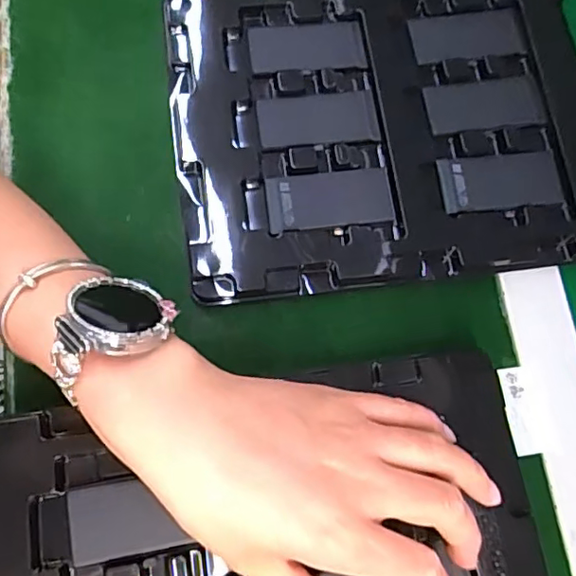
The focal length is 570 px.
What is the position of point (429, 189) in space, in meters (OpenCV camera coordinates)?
(0.089, -0.062, 0.360)

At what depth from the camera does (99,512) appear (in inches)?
10.96

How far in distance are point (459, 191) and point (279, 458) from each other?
0.212m

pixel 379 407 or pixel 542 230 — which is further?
pixel 542 230

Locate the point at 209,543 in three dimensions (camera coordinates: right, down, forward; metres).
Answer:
(-0.032, 0.105, 0.236)

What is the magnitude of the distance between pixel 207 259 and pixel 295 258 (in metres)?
0.051

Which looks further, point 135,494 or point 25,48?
point 25,48

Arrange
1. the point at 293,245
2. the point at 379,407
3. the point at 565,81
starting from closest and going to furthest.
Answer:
the point at 379,407, the point at 293,245, the point at 565,81

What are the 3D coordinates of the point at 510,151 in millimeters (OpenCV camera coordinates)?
(144, -89, 372)

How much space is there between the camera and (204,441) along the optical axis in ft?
0.763

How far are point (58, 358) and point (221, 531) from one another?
99 millimetres

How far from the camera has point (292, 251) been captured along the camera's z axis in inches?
13.49

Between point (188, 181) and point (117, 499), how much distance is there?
188 millimetres

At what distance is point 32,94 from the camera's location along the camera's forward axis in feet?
1.252

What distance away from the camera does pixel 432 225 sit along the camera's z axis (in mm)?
351

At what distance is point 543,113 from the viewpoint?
0.379 m

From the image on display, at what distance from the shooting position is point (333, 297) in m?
0.349

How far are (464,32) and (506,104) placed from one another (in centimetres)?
5.8

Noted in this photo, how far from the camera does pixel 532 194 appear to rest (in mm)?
365

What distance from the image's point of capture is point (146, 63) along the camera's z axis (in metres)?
0.390

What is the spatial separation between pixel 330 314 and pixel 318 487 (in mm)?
131

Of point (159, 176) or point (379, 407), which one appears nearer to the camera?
point (379, 407)

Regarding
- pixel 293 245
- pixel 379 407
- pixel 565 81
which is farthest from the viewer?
pixel 565 81
